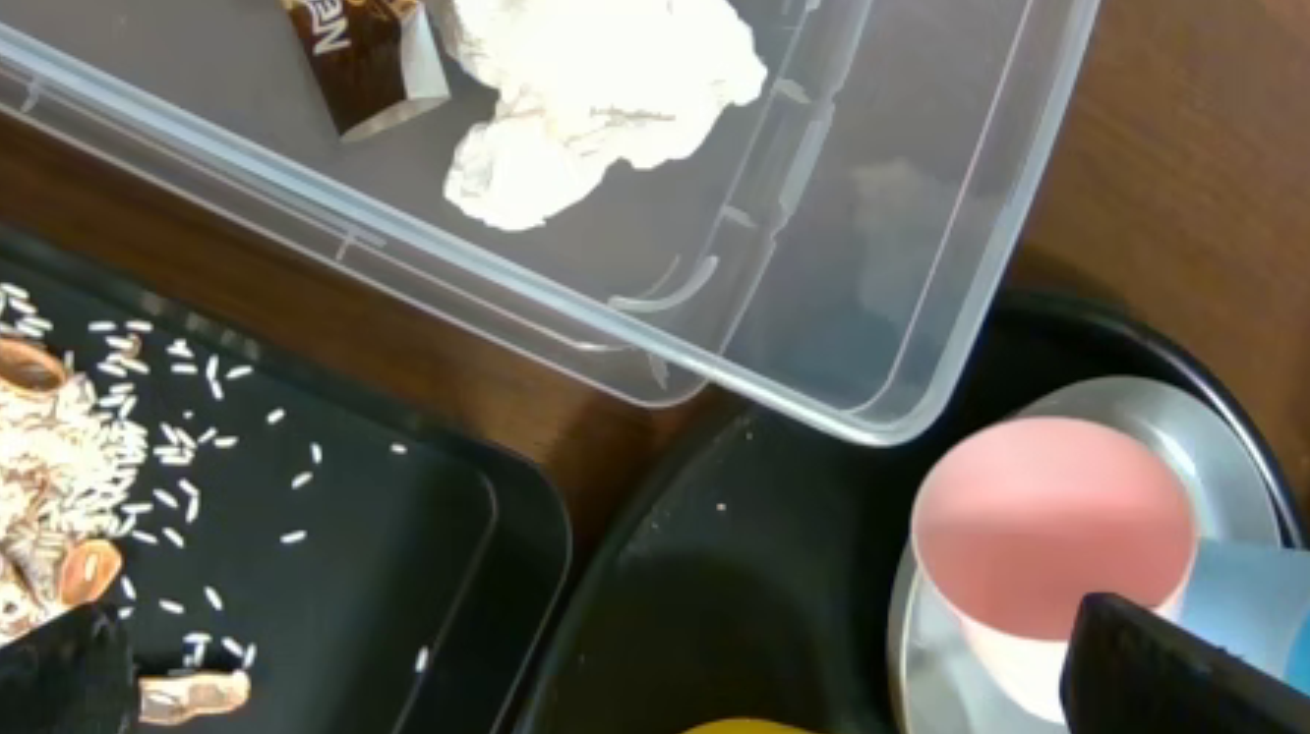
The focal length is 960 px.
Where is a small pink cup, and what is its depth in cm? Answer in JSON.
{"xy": [1054, 517], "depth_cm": 29.7}
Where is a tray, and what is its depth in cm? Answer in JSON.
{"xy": [423, 573], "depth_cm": 28.1}
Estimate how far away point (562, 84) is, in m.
0.253
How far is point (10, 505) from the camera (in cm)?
23.5
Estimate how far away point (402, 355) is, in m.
0.279
